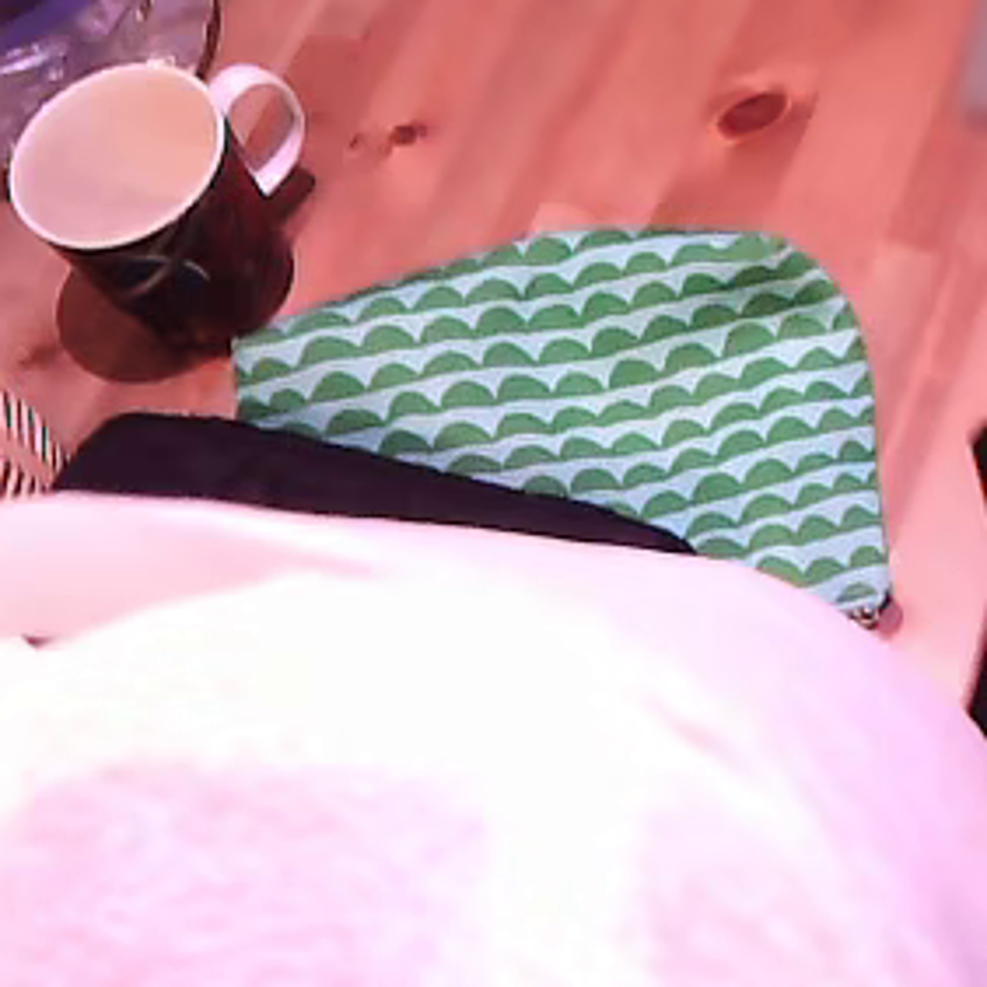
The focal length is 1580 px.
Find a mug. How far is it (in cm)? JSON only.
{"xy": [134, 176], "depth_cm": 60.0}
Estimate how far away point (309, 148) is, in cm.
67.0
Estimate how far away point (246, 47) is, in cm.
69.8
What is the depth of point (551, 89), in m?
0.665
